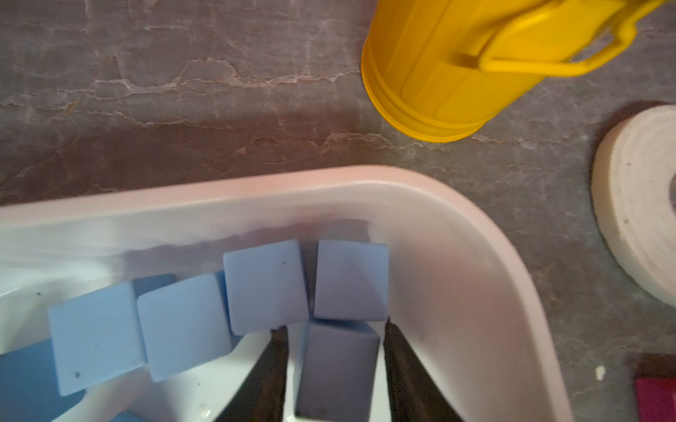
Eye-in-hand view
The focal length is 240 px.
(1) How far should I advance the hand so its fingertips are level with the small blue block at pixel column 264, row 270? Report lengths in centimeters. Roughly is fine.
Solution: 1
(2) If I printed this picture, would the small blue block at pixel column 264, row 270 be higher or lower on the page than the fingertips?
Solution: Higher
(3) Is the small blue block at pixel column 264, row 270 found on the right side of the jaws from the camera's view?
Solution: No
